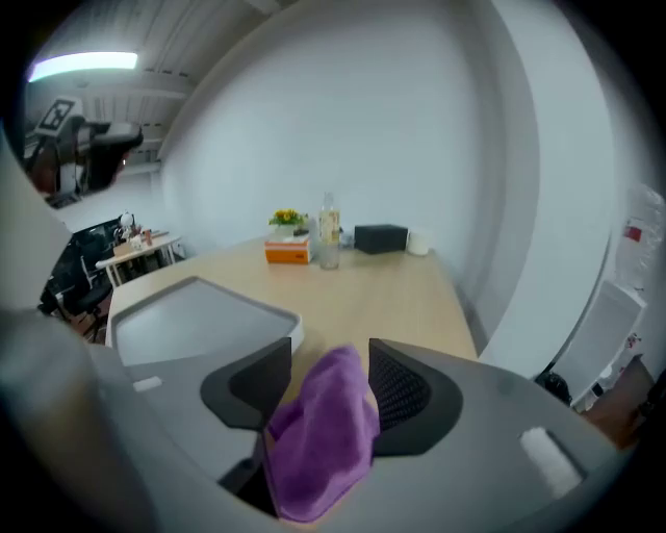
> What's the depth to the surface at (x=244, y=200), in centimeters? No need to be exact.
120 cm
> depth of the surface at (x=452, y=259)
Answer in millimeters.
675 mm
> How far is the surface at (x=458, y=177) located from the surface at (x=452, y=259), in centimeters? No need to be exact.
40 cm
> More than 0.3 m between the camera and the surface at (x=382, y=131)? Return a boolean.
true
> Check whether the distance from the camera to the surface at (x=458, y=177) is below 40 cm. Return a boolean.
false
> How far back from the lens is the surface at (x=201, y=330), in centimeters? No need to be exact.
21 cm
